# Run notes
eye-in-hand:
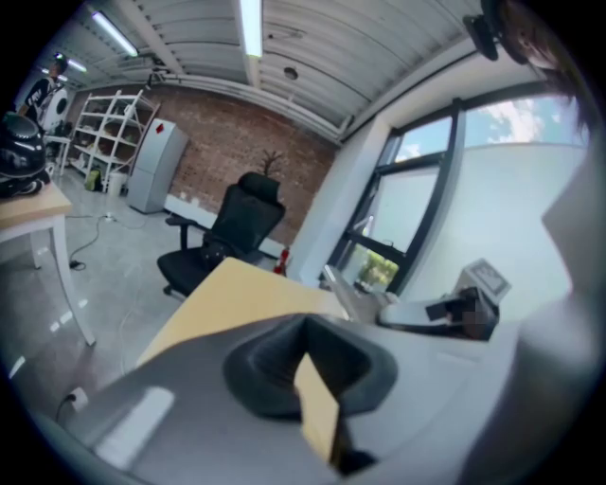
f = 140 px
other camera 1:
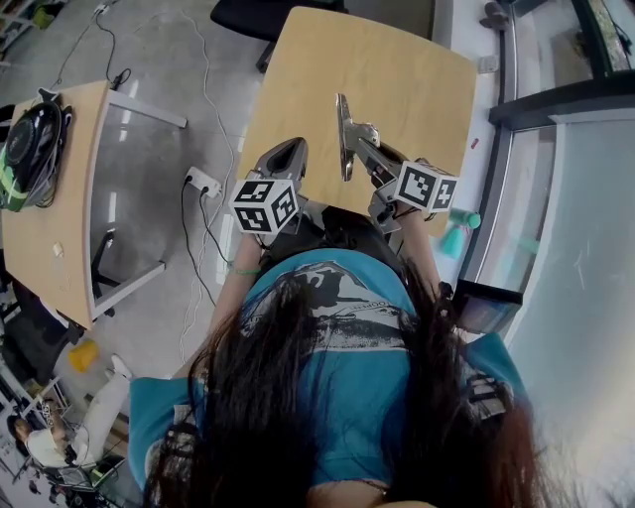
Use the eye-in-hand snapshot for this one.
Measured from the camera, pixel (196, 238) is 202 cm away.
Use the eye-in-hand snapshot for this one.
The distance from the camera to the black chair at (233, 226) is 104 cm.
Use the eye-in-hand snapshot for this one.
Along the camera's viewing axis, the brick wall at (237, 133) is 210 cm out.
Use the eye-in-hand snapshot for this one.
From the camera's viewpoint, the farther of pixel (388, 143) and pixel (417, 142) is pixel (388, 143).
